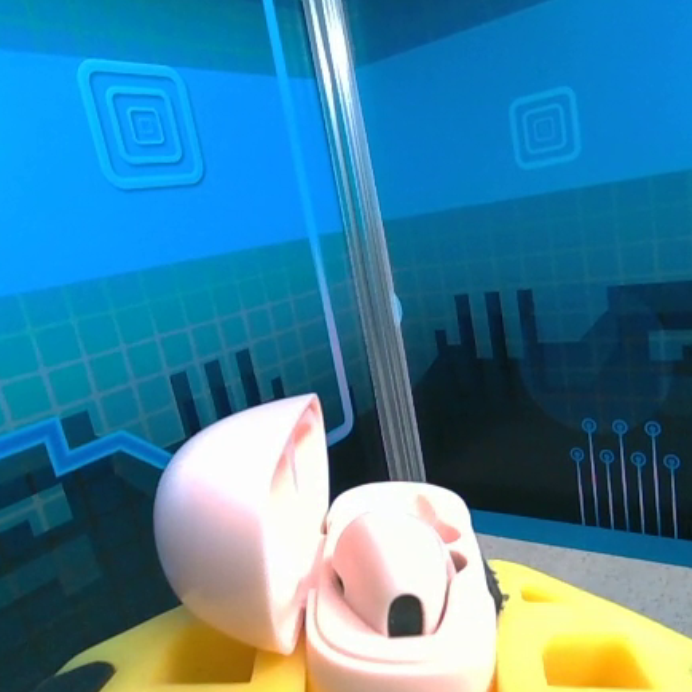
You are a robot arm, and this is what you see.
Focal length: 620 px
To grasp the earbud at (391, 563), what opening width is needed (mm)? Answer: 13
If you measured straight from the earbud at (391, 563) to the charging case at (246, 528) with a ruler, what would you get (mm)? Answer: 15
If I'm looking through this camera, how far away is the earbud at (391, 563) (mm)? Answer: 63
